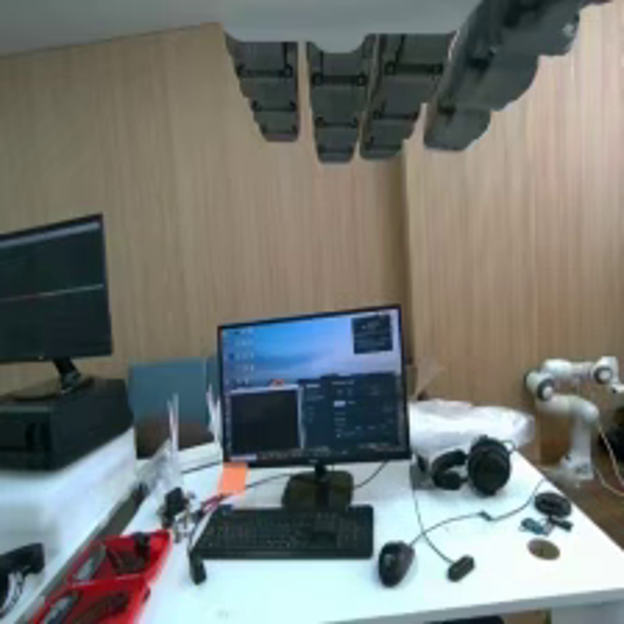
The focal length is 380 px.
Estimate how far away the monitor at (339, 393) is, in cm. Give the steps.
Real size ≈ 53.4 cm
Edge pixels: (222, 402), (406, 388)
Size in the image = sqrt((406 - 222)^2 + (402 - 388)^2) = 185 px
Depth = focal length * real size / size in the image = 380 * 53.4 / 185 = 109.7 cm
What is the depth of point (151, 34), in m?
2.665
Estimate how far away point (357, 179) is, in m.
2.673
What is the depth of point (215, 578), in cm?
85.3
